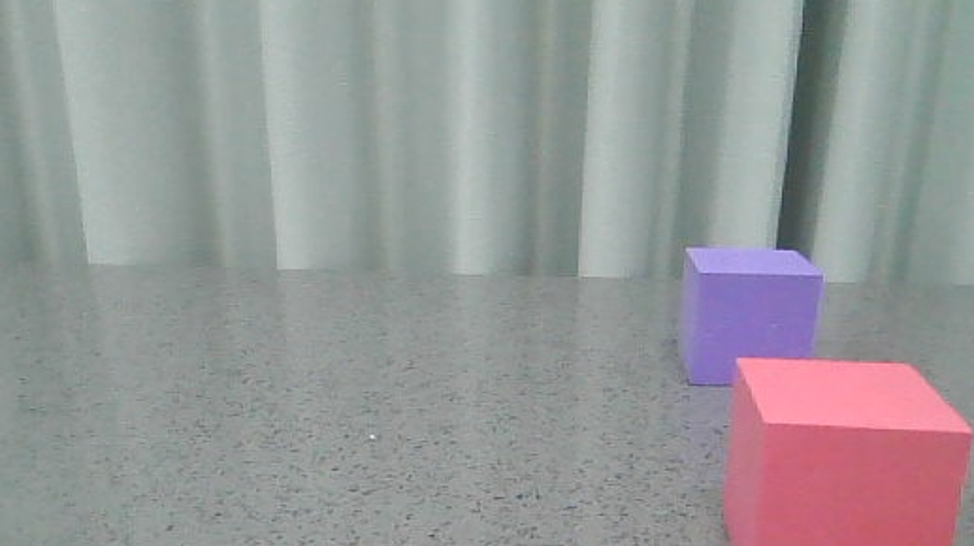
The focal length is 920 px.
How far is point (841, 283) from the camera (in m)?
0.684
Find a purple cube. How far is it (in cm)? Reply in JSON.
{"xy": [750, 298], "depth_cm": 45.3}
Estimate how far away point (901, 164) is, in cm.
67.9
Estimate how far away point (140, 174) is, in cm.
68.0
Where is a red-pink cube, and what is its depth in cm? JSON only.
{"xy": [848, 452], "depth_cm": 27.1}
